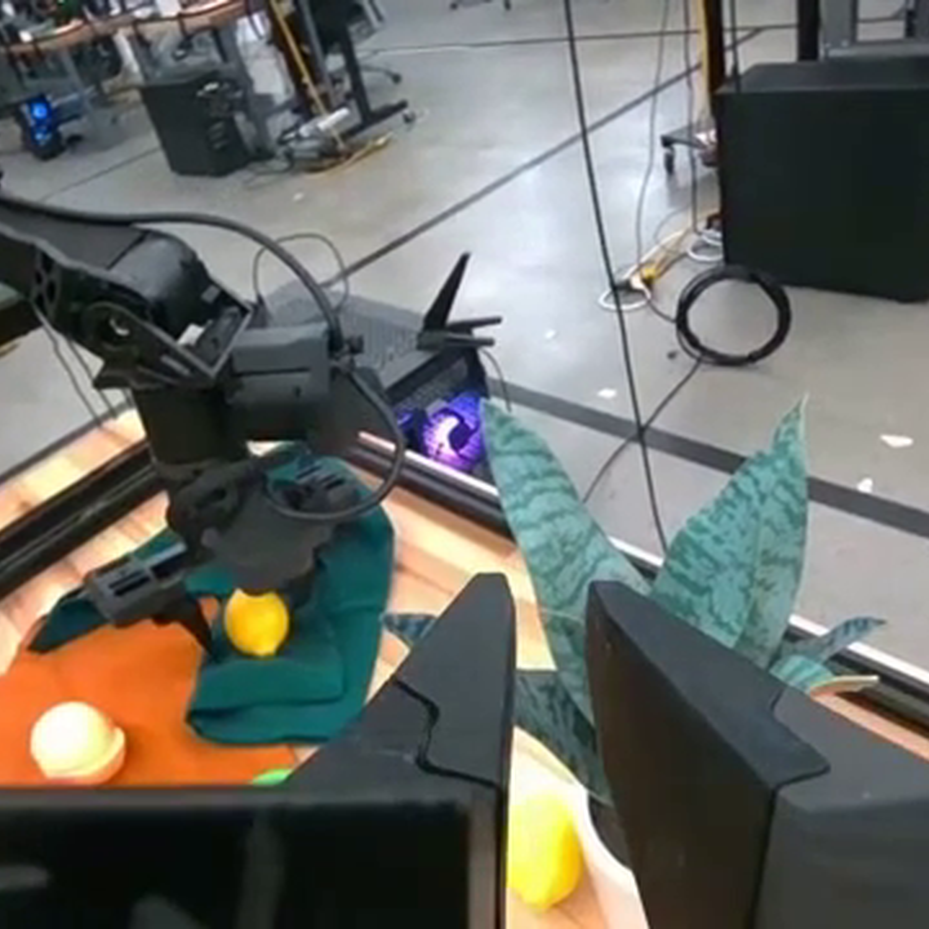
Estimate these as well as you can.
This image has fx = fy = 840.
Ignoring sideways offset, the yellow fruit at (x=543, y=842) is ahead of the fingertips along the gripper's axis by 21.7 cm.
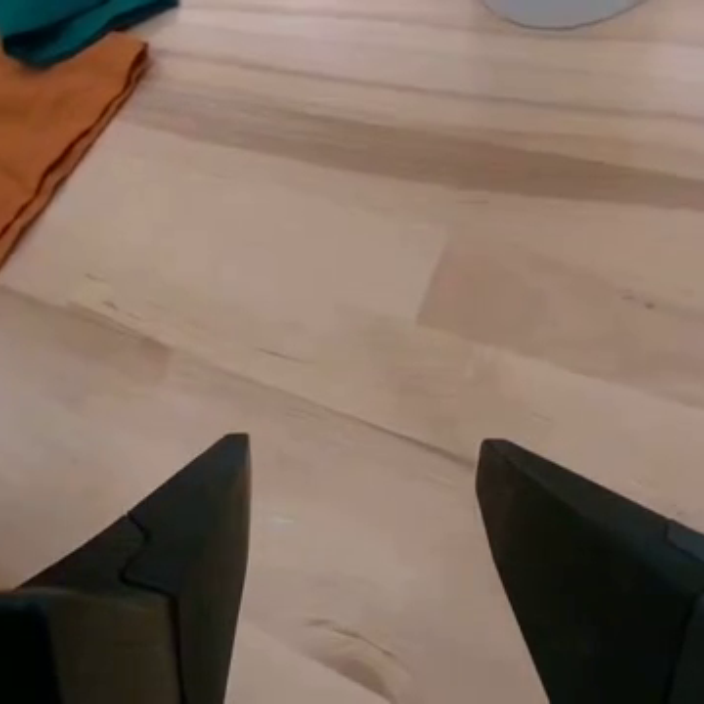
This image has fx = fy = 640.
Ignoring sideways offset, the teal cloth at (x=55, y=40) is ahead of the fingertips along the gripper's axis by 34.4 cm.
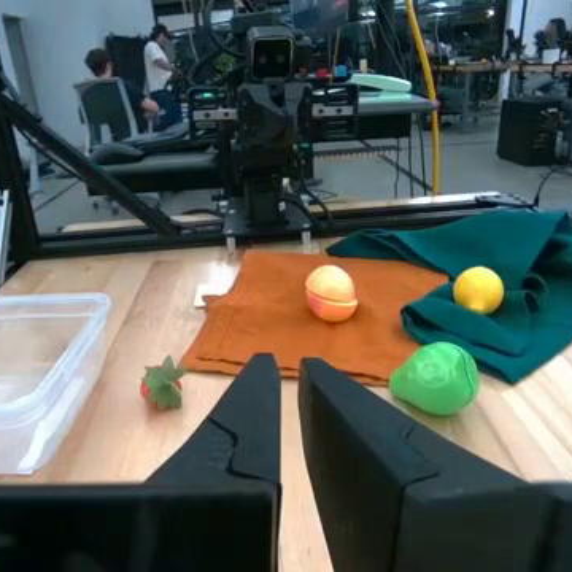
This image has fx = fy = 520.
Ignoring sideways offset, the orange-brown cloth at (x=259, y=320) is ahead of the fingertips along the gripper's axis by 37.2 cm.
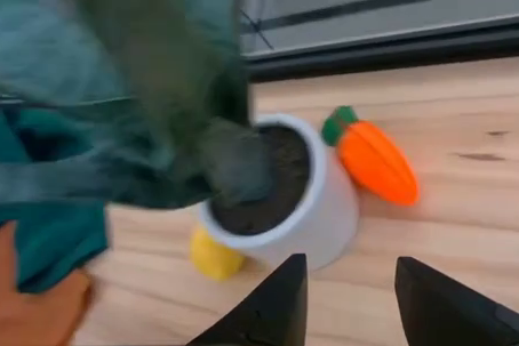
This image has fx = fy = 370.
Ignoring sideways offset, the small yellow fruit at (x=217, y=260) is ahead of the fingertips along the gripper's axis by 15.3 cm.
